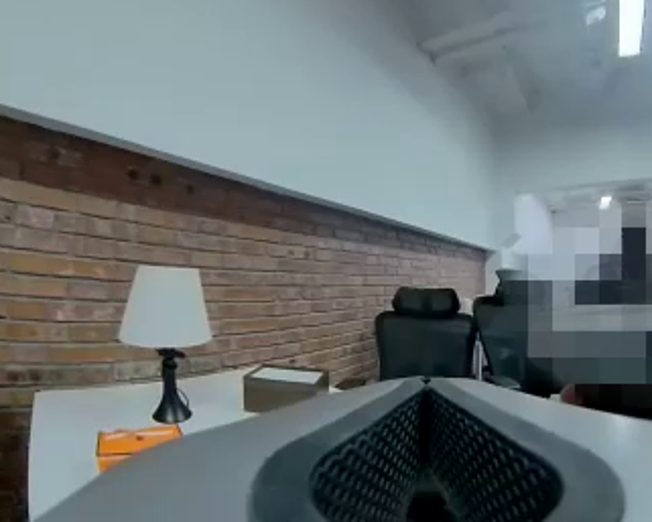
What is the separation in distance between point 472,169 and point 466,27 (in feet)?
4.12

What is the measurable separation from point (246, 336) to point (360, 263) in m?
0.72

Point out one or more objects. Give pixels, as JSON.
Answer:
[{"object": "packet", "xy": [137, 443]}]

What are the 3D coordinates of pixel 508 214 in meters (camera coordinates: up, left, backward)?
(0.486, -1.913, -2.827)

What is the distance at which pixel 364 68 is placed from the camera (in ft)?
4.77

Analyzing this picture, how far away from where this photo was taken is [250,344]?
1221 mm

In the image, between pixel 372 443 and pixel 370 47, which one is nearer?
pixel 372 443

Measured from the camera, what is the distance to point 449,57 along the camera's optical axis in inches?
76.94

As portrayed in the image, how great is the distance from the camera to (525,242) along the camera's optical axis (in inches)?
119.47

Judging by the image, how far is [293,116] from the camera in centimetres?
117.0

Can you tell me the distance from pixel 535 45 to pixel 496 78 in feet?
1.75

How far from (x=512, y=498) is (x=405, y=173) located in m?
1.81

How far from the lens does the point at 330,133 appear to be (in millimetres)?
1305

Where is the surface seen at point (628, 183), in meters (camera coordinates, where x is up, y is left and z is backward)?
(0.737, -2.919, -1.984)

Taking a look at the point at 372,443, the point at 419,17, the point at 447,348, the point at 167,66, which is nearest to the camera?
the point at 372,443

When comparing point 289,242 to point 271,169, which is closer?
point 271,169

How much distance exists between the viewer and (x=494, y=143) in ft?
9.72

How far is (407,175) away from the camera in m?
1.73
